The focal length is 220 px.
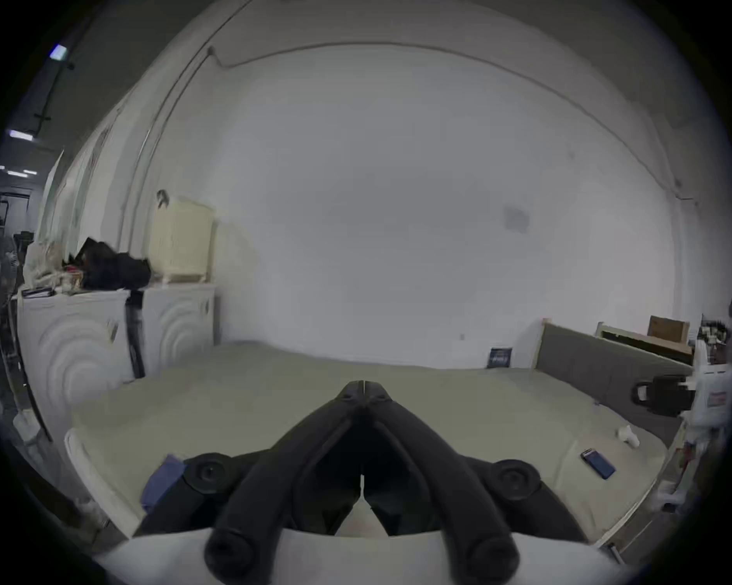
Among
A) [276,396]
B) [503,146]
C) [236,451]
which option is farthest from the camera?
[503,146]

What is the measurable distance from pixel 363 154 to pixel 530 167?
127.1 cm

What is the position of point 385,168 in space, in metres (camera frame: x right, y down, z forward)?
(0.126, -0.787, 1.256)

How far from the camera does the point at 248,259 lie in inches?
52.12

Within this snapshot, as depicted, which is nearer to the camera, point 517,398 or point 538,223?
point 517,398

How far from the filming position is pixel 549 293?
1224 millimetres

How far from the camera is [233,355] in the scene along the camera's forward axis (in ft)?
3.470

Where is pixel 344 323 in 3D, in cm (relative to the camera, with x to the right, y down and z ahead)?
(-12.9, 18.3, 129.7)

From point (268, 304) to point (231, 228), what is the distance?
0.617 m

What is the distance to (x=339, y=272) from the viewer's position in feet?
4.240

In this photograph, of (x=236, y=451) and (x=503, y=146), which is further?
(x=503, y=146)

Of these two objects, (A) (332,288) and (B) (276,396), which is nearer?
(B) (276,396)

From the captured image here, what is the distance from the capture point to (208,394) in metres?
0.628

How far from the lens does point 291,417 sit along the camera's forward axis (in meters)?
0.633

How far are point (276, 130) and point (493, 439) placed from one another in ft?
7.081

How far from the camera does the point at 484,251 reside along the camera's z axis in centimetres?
124.5

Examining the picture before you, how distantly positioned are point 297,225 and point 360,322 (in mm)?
713

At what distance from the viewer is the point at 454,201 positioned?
124.3 centimetres

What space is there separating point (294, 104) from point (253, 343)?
72.28 inches

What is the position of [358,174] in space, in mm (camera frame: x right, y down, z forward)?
(-47, -741, 1266)

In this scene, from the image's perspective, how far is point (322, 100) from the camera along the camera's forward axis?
1.255 meters

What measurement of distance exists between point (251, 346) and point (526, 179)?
88.29 inches

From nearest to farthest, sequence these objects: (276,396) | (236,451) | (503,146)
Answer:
1. (236,451)
2. (276,396)
3. (503,146)
